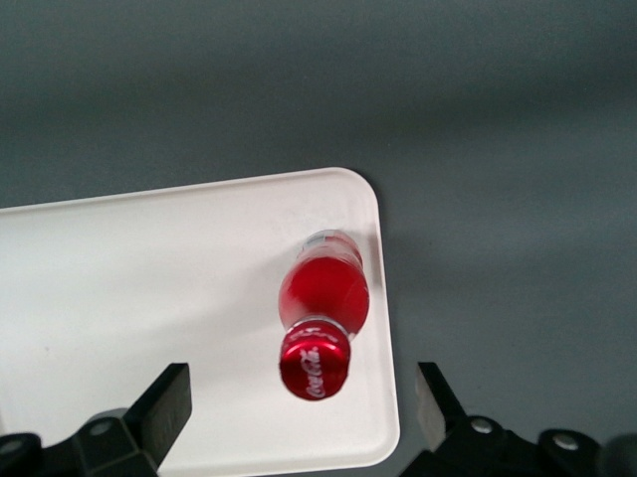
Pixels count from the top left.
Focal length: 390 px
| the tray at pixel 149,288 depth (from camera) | 0.327 m |
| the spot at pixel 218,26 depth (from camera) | 0.296 m |
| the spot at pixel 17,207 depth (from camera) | 0.318 m |
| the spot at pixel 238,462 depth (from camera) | 0.350 m |
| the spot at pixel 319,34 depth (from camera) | 0.296 m |
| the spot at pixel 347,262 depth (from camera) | 0.231 m |
